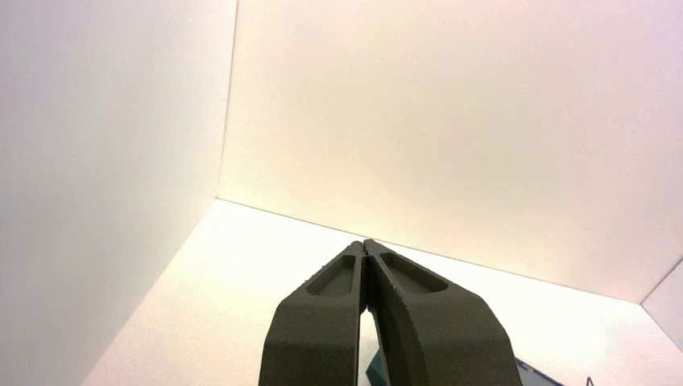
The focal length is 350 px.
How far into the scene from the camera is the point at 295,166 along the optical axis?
2.576 ft

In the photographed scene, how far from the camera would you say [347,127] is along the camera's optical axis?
732mm

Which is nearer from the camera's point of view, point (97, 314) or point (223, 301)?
point (97, 314)

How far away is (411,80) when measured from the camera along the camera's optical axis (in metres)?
0.68

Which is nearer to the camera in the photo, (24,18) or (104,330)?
(24,18)

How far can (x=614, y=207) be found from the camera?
0.78 m

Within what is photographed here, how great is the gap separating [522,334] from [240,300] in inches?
21.90

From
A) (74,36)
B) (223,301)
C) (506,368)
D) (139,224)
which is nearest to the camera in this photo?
(506,368)

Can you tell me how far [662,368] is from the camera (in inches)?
28.31

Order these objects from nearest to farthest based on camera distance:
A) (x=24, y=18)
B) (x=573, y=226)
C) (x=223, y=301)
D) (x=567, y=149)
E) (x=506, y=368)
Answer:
(x=506, y=368) → (x=24, y=18) → (x=223, y=301) → (x=567, y=149) → (x=573, y=226)

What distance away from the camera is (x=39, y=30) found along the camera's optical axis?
25.6 centimetres

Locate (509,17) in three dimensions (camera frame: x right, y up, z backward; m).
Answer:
(0.301, 0.316, -0.616)

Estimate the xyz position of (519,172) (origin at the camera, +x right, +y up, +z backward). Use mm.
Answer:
(388, 47, -752)

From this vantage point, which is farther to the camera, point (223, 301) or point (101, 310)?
point (223, 301)

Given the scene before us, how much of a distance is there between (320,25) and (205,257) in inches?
19.19

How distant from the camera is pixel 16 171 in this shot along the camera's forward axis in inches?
10.46

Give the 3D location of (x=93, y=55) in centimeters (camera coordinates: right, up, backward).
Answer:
(-22.6, 12.7, -31.6)

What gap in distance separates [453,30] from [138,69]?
52.0cm

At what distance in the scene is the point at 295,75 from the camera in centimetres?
69.3

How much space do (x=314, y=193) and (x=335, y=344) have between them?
2.443 ft

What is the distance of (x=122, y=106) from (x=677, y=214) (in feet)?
3.58

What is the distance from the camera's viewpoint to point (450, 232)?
83.2 centimetres

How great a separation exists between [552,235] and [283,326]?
0.91 meters
